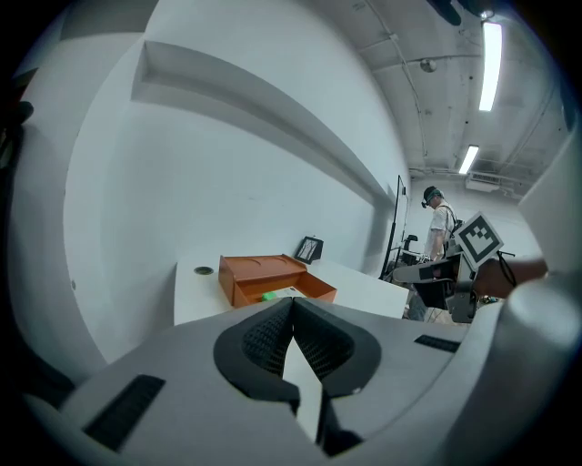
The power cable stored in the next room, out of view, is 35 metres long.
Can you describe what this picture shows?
A wide-angle view past dark gripper jaws shows an open orange box on a white table against a white wall, with a person standing in the background at the right.
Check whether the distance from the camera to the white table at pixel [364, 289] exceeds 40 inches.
no
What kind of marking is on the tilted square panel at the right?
A black-and-white blocky marker pattern
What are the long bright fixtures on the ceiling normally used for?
They are used to light up the room.
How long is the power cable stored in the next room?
The power cable is 35 metres long.
